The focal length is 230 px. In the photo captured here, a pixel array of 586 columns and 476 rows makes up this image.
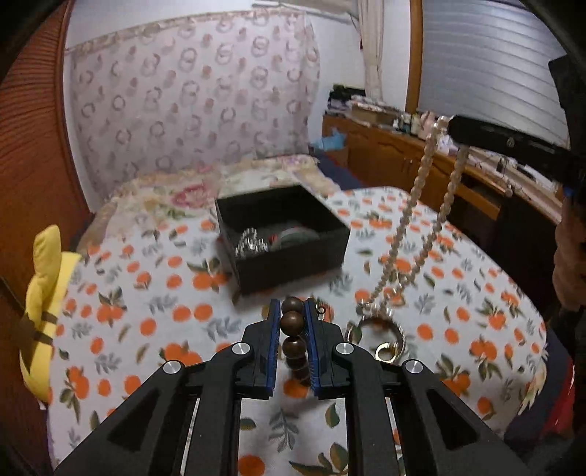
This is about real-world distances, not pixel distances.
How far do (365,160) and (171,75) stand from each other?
181.5cm

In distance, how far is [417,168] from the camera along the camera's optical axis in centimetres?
127.6

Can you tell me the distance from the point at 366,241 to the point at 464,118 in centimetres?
24.3

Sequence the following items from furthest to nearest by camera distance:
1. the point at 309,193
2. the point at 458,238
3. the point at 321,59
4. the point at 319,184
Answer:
the point at 321,59
the point at 319,184
the point at 458,238
the point at 309,193

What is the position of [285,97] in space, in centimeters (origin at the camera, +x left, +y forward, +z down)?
(6.8, 175.3, -141.6)

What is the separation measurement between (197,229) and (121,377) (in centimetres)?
24.0

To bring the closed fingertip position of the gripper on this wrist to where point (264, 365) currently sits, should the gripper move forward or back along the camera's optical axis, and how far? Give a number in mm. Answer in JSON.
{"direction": "back", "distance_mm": 57}

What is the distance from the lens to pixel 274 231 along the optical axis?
0.326 metres

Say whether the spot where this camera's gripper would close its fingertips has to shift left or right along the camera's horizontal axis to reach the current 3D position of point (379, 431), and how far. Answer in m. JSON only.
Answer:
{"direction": "right", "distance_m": 0.023}

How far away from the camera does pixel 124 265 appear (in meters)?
0.256

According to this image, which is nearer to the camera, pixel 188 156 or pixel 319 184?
pixel 319 184

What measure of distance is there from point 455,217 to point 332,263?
1489mm

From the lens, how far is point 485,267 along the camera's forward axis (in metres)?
0.282

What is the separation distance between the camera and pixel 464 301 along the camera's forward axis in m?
0.231

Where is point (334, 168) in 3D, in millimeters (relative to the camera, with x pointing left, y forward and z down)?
(-254, 1307, -498)

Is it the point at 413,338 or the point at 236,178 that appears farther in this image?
the point at 236,178

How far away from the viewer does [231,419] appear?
0.162 feet

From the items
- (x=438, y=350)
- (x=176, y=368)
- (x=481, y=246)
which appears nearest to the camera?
(x=176, y=368)

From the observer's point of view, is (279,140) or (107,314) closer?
(107,314)

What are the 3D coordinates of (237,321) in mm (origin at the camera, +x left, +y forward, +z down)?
(55, 210, 71)

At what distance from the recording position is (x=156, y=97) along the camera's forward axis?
129.4 cm

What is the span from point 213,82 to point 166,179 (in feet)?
3.434

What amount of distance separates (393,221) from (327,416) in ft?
1.067

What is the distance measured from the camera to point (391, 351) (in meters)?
0.186

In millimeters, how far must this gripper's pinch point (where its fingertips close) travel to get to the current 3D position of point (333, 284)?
131

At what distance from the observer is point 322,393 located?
0.068 m

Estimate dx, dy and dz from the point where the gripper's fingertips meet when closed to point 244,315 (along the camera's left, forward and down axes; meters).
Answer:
(0.048, 0.085, 0.032)
